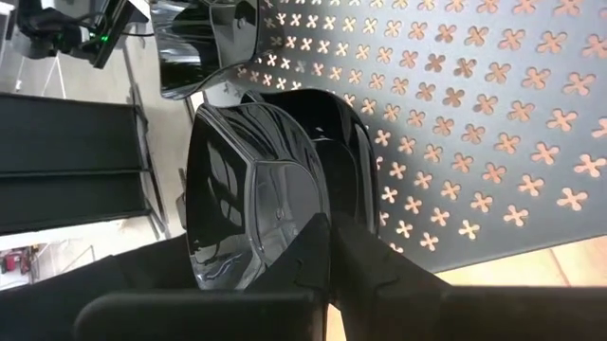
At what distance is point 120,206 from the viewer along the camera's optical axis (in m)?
2.170

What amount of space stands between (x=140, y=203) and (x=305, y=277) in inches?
99.47

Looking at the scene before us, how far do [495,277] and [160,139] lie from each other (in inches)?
89.50

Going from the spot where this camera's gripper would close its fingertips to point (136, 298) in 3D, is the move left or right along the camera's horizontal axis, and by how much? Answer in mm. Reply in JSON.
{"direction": "left", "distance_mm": 29}

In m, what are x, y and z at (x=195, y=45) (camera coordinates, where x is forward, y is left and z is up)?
(0.198, 0.068, 0.082)

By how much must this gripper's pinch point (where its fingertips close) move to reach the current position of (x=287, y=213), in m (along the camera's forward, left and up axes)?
(0.009, 0.016, 0.003)

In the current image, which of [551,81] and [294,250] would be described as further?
[551,81]

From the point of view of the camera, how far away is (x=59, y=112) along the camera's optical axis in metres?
2.008

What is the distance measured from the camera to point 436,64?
12.1 centimetres

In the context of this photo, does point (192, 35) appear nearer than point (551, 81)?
No

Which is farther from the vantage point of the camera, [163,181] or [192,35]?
[163,181]

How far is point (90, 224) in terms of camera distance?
204.1 centimetres

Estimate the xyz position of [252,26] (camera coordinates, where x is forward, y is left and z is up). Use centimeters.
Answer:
(17.8, 2.8, 8.5)

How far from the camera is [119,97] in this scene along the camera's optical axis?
102.11 inches

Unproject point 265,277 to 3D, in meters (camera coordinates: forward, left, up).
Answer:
(0.062, 0.007, -0.021)

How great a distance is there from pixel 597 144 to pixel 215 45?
0.197 metres

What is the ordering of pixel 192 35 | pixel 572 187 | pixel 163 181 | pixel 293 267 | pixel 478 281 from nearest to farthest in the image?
pixel 293 267
pixel 572 187
pixel 192 35
pixel 478 281
pixel 163 181

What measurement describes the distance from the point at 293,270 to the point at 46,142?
2.443 meters

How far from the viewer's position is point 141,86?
230.7 cm

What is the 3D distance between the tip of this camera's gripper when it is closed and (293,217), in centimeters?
1.6

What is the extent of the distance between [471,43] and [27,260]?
5.542 metres

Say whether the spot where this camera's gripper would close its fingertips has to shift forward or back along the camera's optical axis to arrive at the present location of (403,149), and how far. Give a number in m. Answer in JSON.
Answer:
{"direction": "forward", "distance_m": 0.022}

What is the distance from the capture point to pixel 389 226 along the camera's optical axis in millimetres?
136

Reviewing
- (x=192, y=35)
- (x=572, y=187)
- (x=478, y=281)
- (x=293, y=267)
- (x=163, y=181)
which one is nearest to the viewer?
(x=293, y=267)

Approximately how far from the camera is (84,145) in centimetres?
205.8

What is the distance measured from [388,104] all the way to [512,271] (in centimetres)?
17.4

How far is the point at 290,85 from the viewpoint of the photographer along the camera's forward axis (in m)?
0.168
